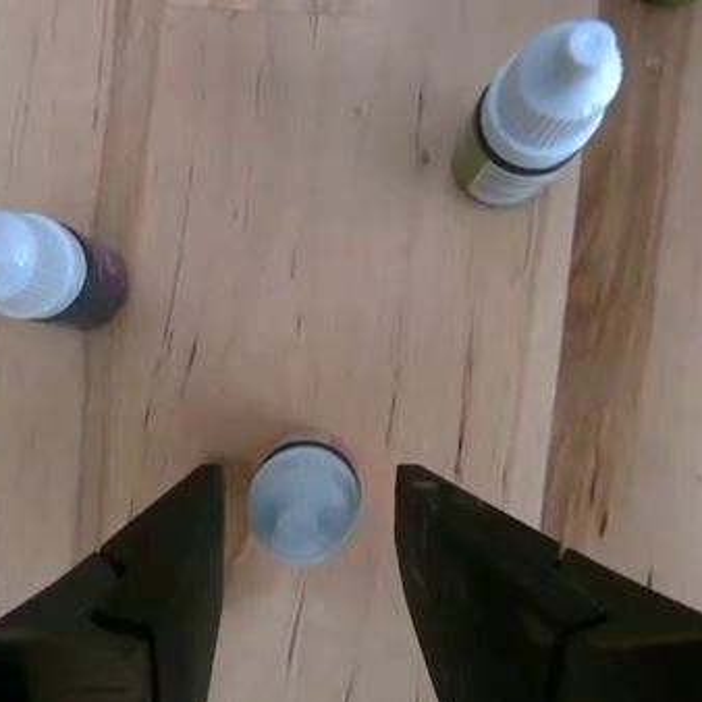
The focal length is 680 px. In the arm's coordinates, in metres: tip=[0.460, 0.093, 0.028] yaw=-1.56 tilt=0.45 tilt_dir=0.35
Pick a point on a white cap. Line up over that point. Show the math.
White cap: pixel (304, 487)
Where the gripper would land: (317, 489)
Gap right in the image ≈ -0.002 m
Gap up in the image ≈ 0.001 m
Image right, in the arm's axes = (cos(yaw), sin(yaw)) = (cos(-1.56), sin(-1.56)) = (0.011, -1.000)
Image up, in the arm's axes = (-sin(yaw), cos(yaw)) = (1.000, 0.011)
Move = gap right × image right + gap up × image up = -0.002 × (0.011, -1.000) + 0.001 × (1.000, 0.011) = (0.001, 0.002) m
Goal = tip + move = (0.460, 0.093) + (0.001, 0.002) = (0.461, 0.095) m
Distance to move = √(0.001² + 0.002²) = 0.002 m
Lined up to begin with (within 0.02 m)? 0.002 < 0.02, so yes
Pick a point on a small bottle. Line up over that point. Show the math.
Small bottle: pixel (547, 96)
Where the gripper would land: (317, 489)
Gap right in the image ≈ 0.033 m
Gap up in the image ≈ 0.057 m
Image right, in the arm's axes = (cos(yaw), sin(yaw)) = (cos(-1.56), sin(-1.56)) = (0.011, -1.000)
Image up, in the arm's axes = (-sin(yaw), cos(yaw)) = (1.000, 0.011)
Move = gap right × image right + gap up × image up = 0.033 × (0.011, -1.000) + 0.057 × (1.000, 0.011) = (0.057, -0.032) m
Goal = tip + move = (0.460, 0.093) + (0.057, -0.032) = (0.517, 0.061) m
Distance to move = √(0.057² + (-0.032)²) = 0.065 m
Lined up to begin with (within 0.02 m)? 0.065 ≥ 0.02, so no
